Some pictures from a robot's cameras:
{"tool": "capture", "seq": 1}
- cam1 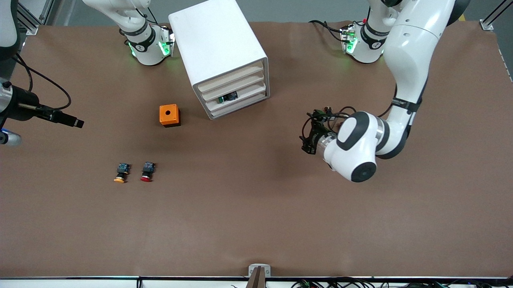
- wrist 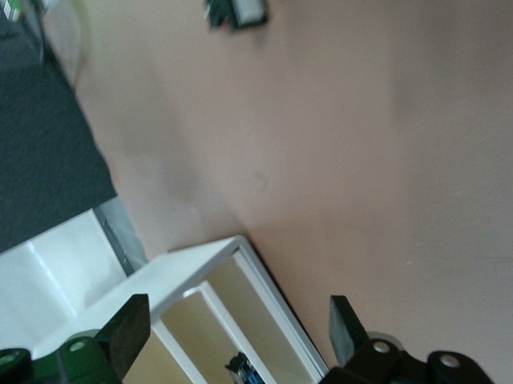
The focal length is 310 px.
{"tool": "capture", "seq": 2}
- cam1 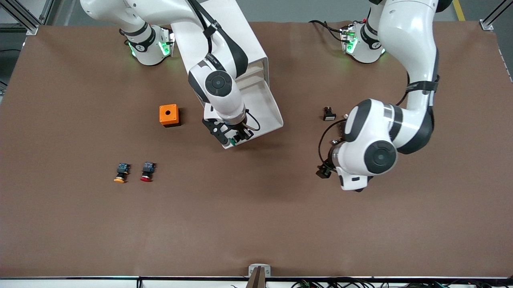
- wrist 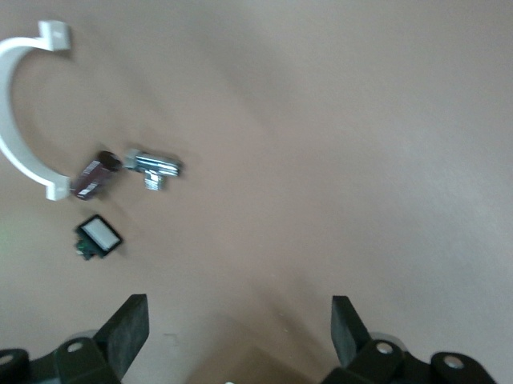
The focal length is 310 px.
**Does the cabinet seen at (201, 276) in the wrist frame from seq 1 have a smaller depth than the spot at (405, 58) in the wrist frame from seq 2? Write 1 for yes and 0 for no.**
0

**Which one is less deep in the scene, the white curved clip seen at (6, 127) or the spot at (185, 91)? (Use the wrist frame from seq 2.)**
The spot at (185, 91)

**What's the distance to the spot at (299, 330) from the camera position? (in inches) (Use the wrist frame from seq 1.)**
17.6 in

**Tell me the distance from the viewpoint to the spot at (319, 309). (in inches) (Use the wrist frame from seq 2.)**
14.9 in

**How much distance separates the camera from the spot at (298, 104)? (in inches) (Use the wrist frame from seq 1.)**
10.9 in

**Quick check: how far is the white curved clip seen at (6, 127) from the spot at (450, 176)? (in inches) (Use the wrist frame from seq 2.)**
19.3 in

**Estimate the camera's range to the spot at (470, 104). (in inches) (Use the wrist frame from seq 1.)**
7.5 in

